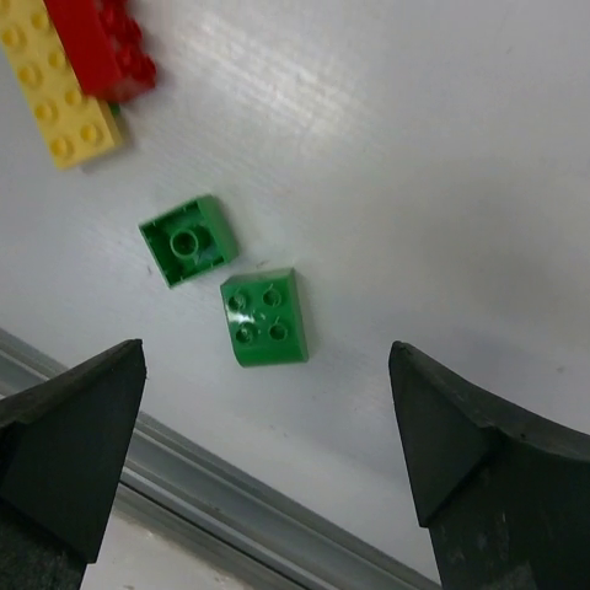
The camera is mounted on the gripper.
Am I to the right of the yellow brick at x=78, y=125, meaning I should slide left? yes
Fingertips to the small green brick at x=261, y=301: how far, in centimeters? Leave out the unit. 6.8
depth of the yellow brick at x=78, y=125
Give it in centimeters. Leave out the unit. 20.8
